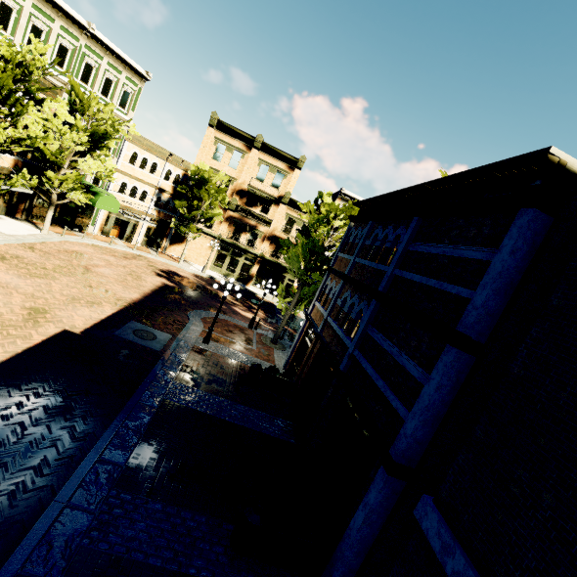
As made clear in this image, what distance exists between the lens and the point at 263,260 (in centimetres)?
3555

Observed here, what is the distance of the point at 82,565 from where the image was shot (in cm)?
535

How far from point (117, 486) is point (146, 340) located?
25.4 ft

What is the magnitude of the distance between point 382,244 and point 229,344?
32.8 ft

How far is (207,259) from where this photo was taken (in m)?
32.3

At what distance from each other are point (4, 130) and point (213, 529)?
59.4 ft

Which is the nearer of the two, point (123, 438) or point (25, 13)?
point (123, 438)

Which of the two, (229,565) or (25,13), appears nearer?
(229,565)

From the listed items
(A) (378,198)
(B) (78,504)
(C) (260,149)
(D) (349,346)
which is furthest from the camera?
(C) (260,149)

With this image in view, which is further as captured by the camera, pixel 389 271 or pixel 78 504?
pixel 389 271

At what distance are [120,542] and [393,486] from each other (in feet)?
17.6

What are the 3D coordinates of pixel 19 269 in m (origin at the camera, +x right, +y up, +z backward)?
(-13.26, 0.95, -15.20)

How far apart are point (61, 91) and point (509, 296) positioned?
29405 mm

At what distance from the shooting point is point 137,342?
13422mm

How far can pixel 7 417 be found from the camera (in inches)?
294

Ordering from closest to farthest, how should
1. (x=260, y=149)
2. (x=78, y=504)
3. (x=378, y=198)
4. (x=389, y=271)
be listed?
(x=78, y=504) → (x=389, y=271) → (x=378, y=198) → (x=260, y=149)

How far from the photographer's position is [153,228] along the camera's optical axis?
105 ft

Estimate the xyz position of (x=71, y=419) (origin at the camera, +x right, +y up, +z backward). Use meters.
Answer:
(-5.76, -3.46, -8.24)

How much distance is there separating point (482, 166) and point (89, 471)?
36.2 ft

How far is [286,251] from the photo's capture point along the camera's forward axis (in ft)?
67.5

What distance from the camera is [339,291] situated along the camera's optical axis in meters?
13.6

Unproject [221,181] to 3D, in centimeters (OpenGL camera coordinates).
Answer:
(-675, 1077, -3126)

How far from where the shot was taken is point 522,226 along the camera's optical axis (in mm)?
5548
